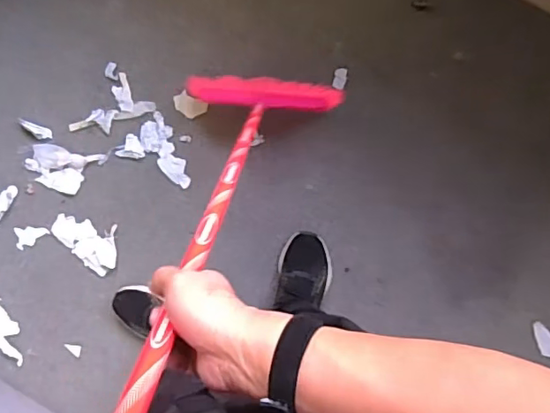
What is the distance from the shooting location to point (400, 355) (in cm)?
36.8

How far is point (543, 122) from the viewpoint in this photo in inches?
54.16

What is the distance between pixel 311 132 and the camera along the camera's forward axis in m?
1.325

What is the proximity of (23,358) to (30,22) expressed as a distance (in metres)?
0.868

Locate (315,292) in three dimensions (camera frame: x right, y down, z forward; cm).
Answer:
(8.5, 19.7, 129.8)

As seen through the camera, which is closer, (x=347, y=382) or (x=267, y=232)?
(x=347, y=382)

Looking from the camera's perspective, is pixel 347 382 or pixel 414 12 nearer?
pixel 347 382

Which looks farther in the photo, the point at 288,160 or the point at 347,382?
the point at 288,160

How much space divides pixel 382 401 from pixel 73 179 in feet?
3.652

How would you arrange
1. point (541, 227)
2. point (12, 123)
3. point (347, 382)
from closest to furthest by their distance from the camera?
point (347, 382)
point (12, 123)
point (541, 227)

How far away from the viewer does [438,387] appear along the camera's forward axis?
0.348 m

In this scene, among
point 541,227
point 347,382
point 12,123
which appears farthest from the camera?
point 541,227

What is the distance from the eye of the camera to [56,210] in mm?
1299

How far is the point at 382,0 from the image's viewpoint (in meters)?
1.302

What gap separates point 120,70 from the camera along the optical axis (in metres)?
1.286

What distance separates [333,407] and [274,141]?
999 millimetres

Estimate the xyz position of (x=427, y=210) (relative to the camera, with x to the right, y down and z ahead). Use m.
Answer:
(0.354, 0.006, 1.393)

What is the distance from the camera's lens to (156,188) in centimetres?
131.2

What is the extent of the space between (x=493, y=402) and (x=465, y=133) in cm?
113.4

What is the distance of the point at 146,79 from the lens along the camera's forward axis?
1290 mm

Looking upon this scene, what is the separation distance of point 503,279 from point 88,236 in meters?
1.001

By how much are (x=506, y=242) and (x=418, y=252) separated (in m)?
0.199

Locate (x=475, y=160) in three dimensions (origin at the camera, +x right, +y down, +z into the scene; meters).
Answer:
(0.460, -0.111, 1.390)
